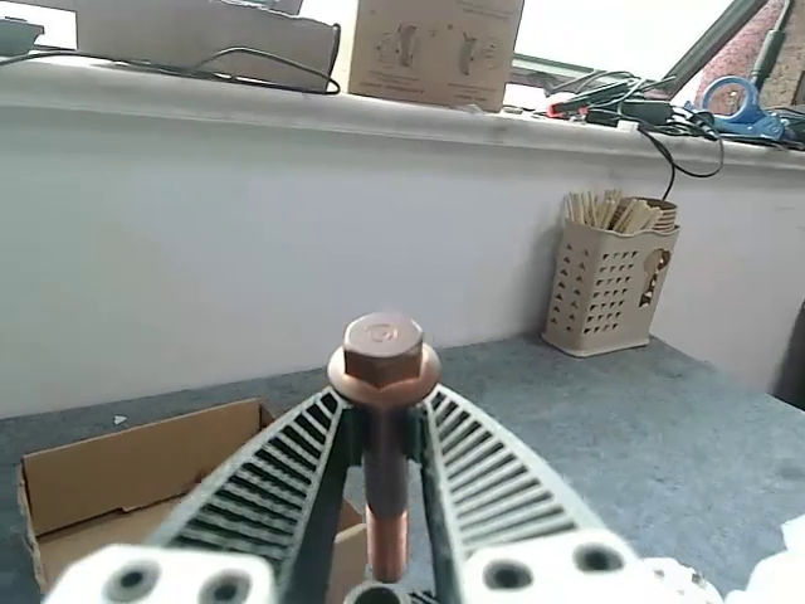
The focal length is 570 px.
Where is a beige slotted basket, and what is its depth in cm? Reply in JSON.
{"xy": [610, 273], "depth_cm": 66.3}
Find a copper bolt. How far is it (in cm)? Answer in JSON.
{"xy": [384, 370], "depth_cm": 11.4}
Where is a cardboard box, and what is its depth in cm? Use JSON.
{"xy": [423, 50], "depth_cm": 54.3}
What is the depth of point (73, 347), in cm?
46.5
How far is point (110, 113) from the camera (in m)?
0.422
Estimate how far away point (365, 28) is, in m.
0.509
